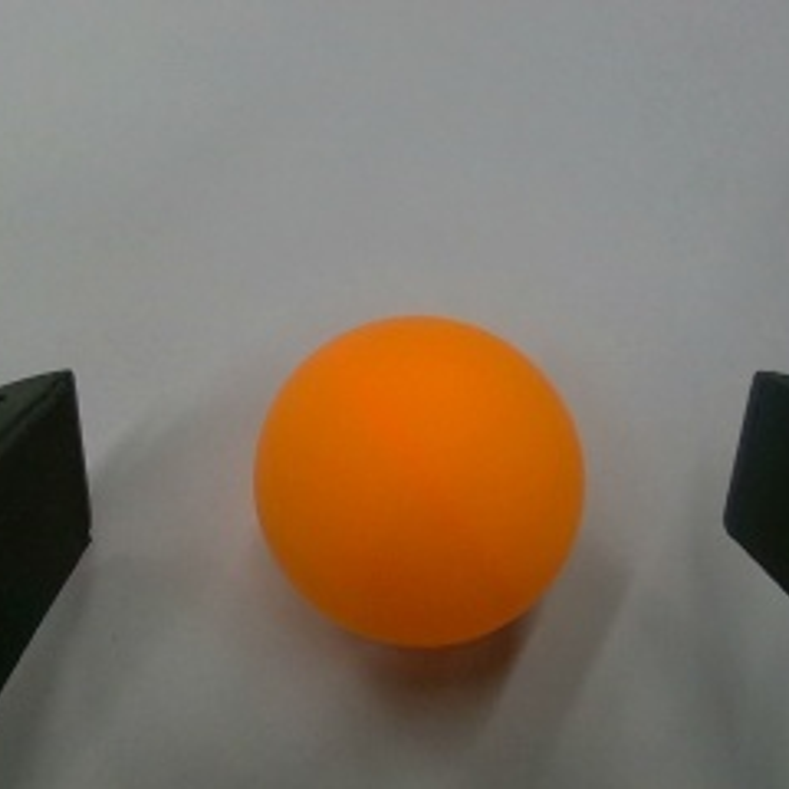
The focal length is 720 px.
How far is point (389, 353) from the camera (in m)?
0.080
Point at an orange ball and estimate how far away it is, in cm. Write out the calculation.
Pixel: (419, 481)
Edges: (302, 364), (537, 599)
Size in the image = sqrt((537 - 302)^2 + (599 - 364)^2) = 332 px
Physical size ≈ 3.8 cm
Depth = focal length * physical size / size in the image = 720 * 3.8 / 332 = 8.2 cm
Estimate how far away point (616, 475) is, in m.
0.116
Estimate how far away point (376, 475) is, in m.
0.075
